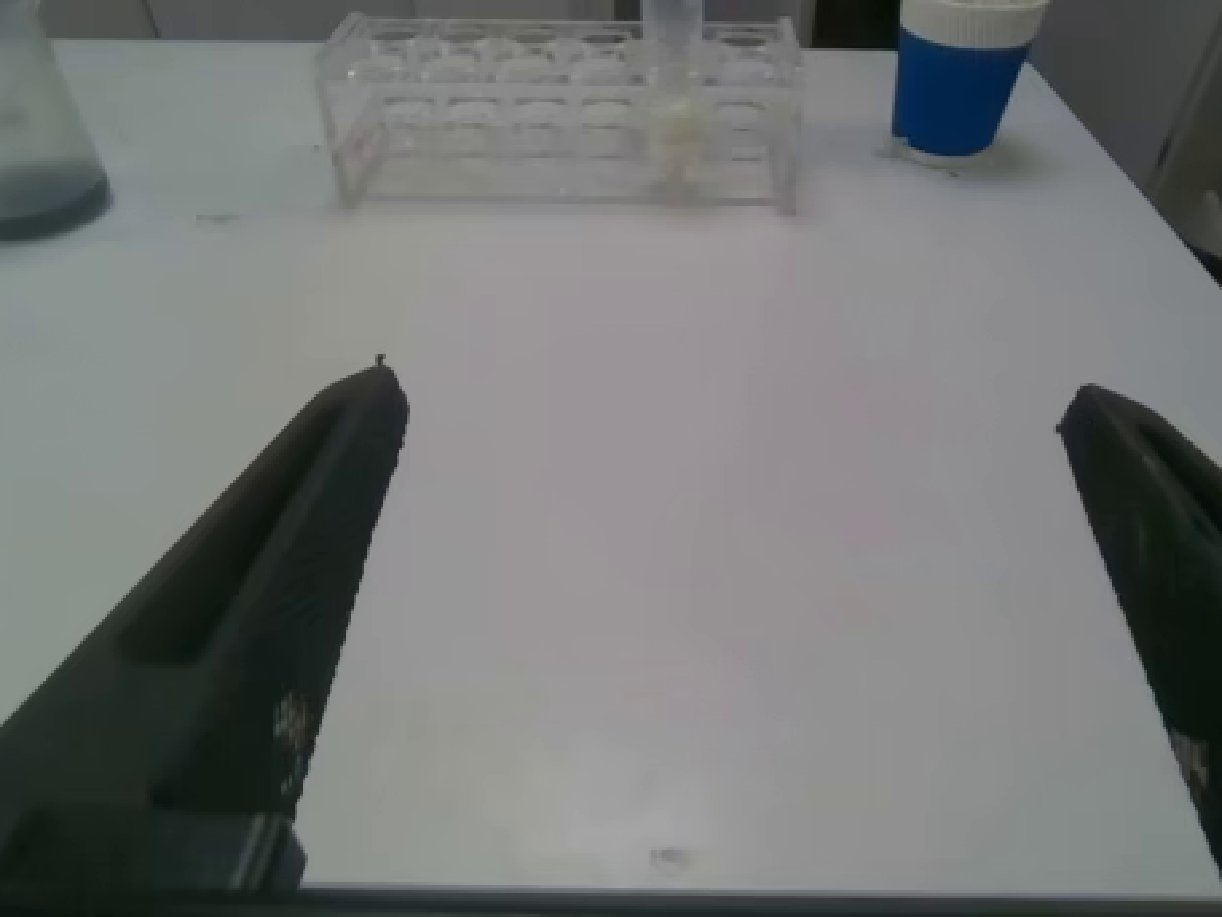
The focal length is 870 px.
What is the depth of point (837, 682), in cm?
25.2
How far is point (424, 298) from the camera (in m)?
0.393
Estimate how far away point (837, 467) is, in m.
0.317
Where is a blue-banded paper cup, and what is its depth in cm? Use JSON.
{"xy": [963, 36], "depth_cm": 44.4}
